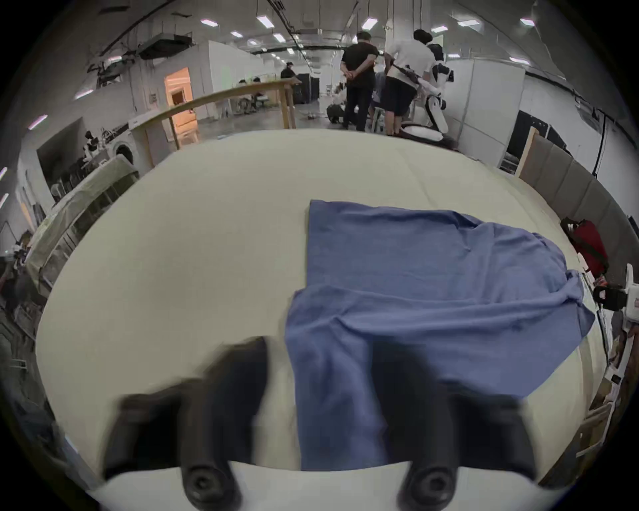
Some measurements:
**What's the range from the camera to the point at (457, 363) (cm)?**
I'd estimate 11.0 centimeters.

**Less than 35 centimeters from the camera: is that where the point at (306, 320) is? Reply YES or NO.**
YES

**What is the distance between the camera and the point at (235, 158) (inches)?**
Looks like 19.1 inches.

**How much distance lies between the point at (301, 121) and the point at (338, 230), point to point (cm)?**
Somewhere around 390.3 centimeters.

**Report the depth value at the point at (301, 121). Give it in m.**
It's 3.121 meters away.

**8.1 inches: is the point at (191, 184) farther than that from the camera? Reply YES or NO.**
YES

